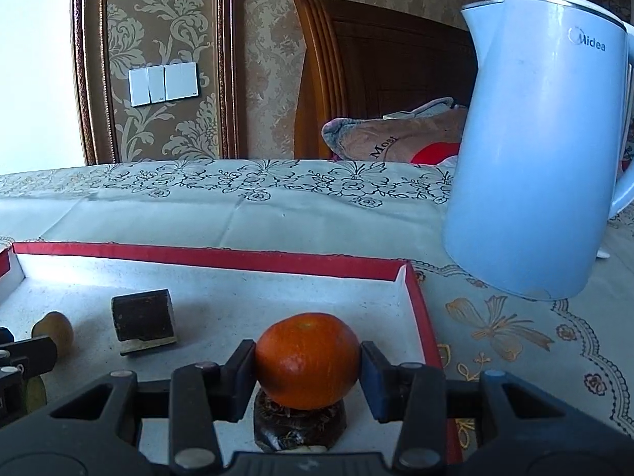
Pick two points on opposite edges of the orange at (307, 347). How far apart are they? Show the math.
Actual size ≈ 3.5 cm
Edge pixels: (307, 313), (307, 409)
Size in the image = 409 − 313 = 96 px
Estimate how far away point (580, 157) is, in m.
0.22
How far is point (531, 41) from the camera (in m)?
0.20
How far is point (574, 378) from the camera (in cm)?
18.7
